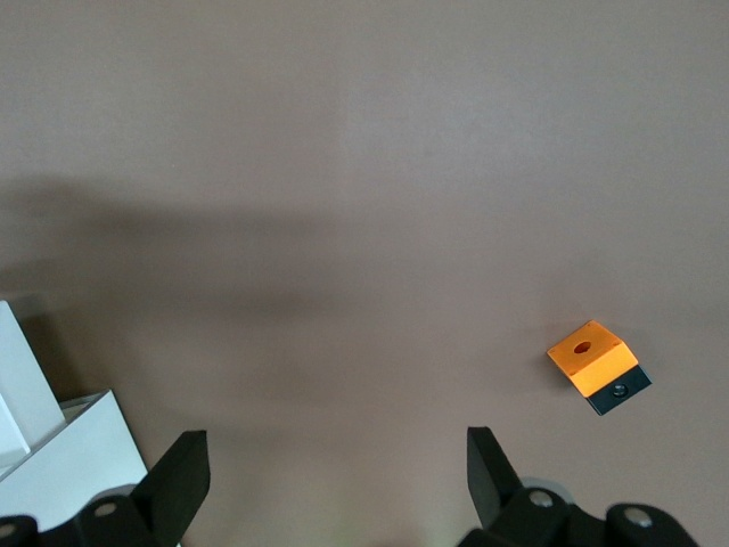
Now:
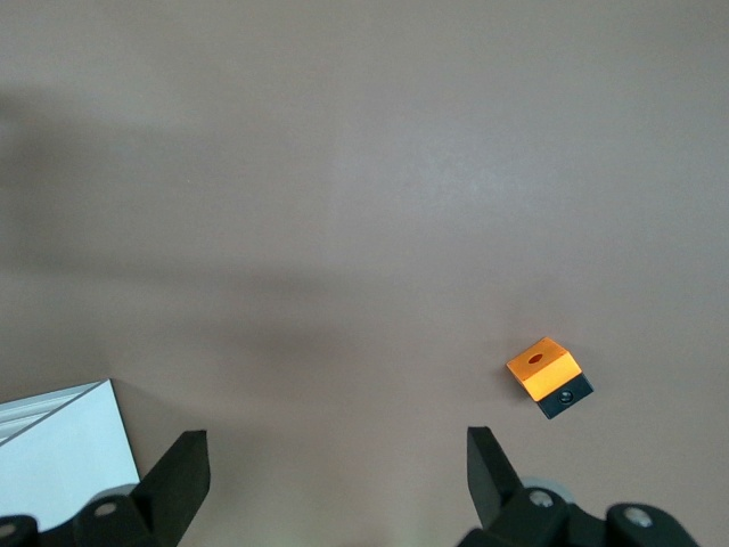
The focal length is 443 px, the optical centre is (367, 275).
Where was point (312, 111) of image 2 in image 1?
[311, 70]
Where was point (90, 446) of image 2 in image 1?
[96, 464]
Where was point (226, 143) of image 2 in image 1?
[211, 116]
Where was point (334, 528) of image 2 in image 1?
[363, 526]
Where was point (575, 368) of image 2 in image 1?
[631, 359]
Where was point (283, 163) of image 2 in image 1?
[280, 137]
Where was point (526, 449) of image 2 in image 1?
[569, 440]
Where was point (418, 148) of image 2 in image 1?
[440, 109]
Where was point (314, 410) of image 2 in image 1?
[335, 410]
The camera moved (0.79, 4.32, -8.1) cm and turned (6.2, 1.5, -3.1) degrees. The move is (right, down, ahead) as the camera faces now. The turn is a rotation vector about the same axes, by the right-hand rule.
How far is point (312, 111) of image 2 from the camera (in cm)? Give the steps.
In image 1: (311, 70)
Lens distortion: small
Without the rotation = (311, 70) rotated by (-6.2, -1.5, 3.1) degrees = (311, 122)
Shift in y = 122 − 111 = 11 px
Pixels from centre = 122 − 275 = -153 px
Depth = (focal length × move down − pixels from centre × move ahead) ÷ shift = (443 × 4.32 − (-153) × (-8.1)) ÷ 11 = (1913.76 − 1239.3) ÷ 11 = 674.46 ÷ 11 = 61.3 cm
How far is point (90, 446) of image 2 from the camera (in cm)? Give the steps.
In image 1: (96, 464)
Lens distortion: small
Without the rotation = (96, 464) rotated by (-6.2, -1.5, 3.1) degrees = (53, 511)
Shift in y = 511 − 446 = 65 px
Pixels from centre = 511 − 275 = 236 px
Depth = (focal length × move down − pixels from centre × move ahead) ÷ shift = (443 × 4.32 − 236 × (-8.1)) ÷ 65 = (1913.76 − (-1911.6)) ÷ 65 = 3825.36 ÷ 65 = 58.9 cm
